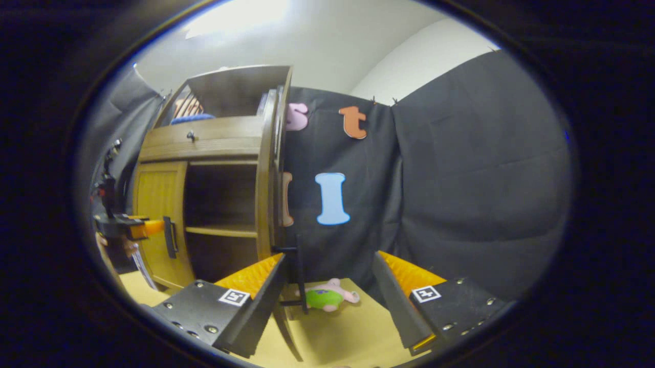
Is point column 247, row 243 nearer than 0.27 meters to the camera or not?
No
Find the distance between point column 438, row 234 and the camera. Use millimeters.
654 millimeters or so.
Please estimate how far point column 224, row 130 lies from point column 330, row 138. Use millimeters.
They're about 636 millimeters apart.
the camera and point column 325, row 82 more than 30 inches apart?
Yes
